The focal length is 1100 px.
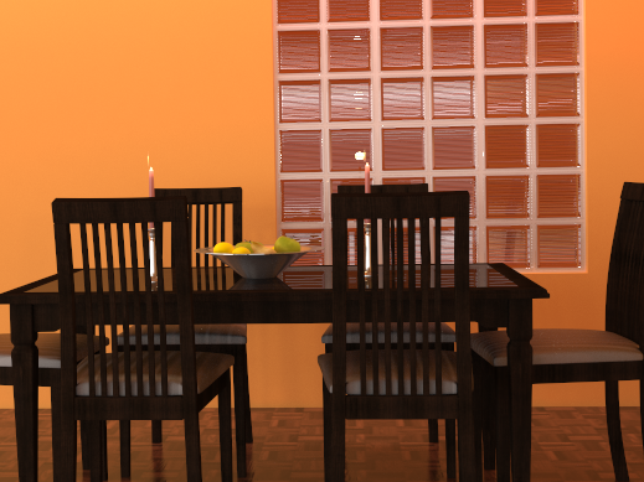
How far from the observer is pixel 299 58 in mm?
3889

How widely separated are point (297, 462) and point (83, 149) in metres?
1.43

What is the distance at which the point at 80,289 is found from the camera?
2.60m

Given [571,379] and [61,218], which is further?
[571,379]

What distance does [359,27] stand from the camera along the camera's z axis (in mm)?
3867

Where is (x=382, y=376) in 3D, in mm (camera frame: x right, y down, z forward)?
(127, 285, 2338)

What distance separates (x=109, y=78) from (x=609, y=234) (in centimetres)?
184

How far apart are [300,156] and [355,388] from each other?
5.58 feet

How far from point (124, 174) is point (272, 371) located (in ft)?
2.90

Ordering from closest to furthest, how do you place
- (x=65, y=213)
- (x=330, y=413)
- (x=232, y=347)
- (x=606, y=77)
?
1. (x=65, y=213)
2. (x=330, y=413)
3. (x=232, y=347)
4. (x=606, y=77)

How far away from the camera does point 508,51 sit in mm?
3865

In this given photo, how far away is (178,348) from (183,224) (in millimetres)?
865

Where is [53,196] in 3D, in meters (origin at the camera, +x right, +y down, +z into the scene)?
(-0.97, -0.16, 3.92)

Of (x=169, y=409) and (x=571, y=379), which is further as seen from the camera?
(x=571, y=379)

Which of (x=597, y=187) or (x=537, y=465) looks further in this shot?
(x=597, y=187)

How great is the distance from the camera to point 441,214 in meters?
2.23

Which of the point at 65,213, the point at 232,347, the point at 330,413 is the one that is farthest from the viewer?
the point at 232,347

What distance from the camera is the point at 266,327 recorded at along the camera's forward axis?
393cm

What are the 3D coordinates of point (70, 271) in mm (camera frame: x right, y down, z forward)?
(-528, 65, 2285)

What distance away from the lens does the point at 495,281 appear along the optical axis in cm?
262

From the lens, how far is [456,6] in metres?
3.86

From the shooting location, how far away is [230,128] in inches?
153

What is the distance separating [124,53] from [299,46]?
63cm
